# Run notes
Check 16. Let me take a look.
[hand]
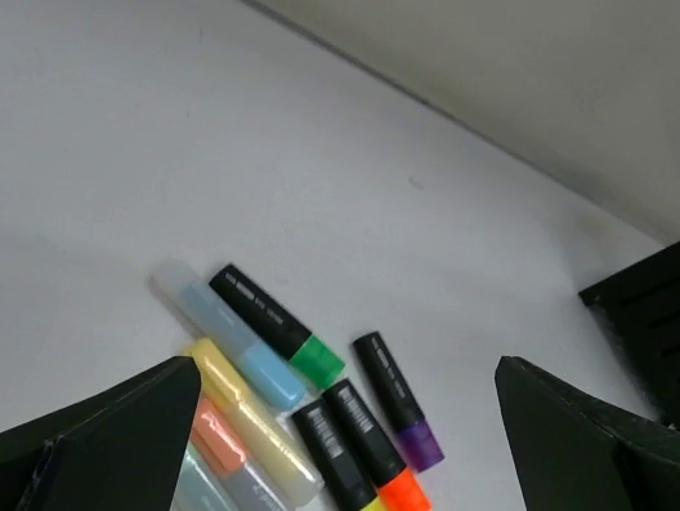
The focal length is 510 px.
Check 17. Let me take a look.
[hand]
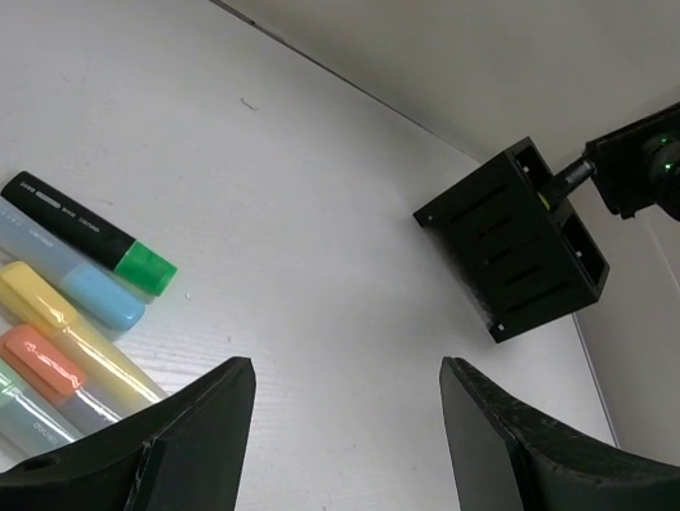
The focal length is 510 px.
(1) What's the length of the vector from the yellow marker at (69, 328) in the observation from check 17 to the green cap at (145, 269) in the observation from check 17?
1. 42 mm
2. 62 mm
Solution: 2
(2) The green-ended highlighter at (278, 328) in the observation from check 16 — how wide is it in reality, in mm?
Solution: 25 mm
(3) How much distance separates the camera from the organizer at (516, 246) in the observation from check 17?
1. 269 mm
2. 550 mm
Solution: 2
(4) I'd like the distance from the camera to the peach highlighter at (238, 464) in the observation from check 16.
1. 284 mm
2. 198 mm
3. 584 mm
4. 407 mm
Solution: 1
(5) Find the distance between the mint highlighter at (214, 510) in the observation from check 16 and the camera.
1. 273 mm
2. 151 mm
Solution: 1
